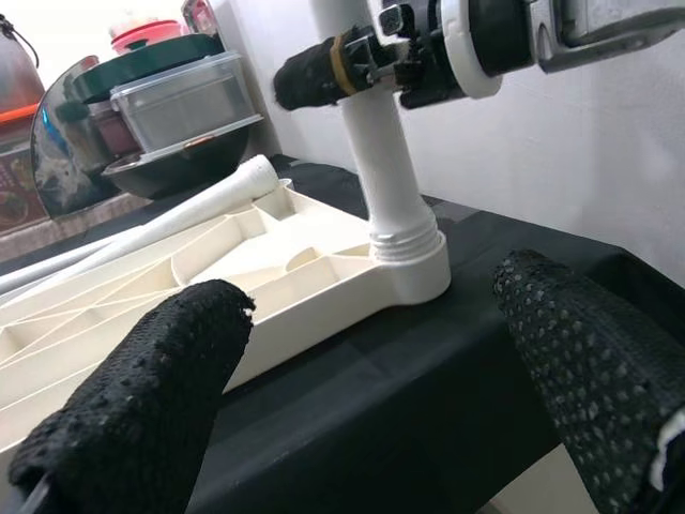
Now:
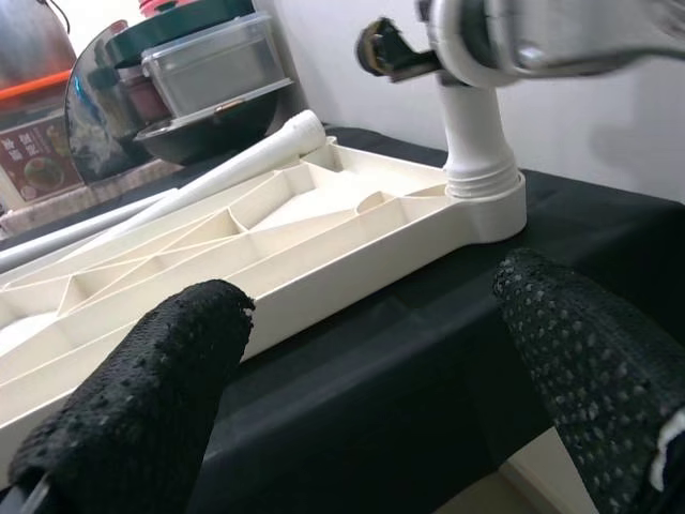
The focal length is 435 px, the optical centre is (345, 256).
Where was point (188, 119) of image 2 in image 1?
[157, 154]
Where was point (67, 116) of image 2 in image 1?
[34, 149]
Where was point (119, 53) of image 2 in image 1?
[88, 88]
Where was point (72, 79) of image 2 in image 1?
[39, 113]
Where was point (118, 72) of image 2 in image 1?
[87, 106]
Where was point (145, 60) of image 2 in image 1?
[114, 96]
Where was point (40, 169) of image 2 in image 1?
[2, 203]
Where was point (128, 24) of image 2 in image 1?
[100, 60]
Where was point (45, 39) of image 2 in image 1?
[12, 73]
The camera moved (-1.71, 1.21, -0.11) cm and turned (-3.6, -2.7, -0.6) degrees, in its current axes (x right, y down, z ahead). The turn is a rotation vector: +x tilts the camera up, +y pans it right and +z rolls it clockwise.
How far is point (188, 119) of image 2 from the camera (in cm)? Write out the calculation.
Same point in image 1: (157, 154)
Lens distortion: small
Without the rotation = (157, 154) rotated by (3.6, 2.7, 0.6) degrees = (179, 125)
Disparity in x = 179 - 188 = -9 px, too small to triangulate
Depth by eye ≈ 84.1 cm
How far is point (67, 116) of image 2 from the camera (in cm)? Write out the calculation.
Same point in image 1: (34, 149)
Lens distortion: small
Without the rotation = (34, 149) rotated by (3.6, 2.7, 0.6) degrees = (60, 120)
Disparity in x = 60 - 67 = -7 px, too small to triangulate
Depth by eye ≈ 101.3 cm
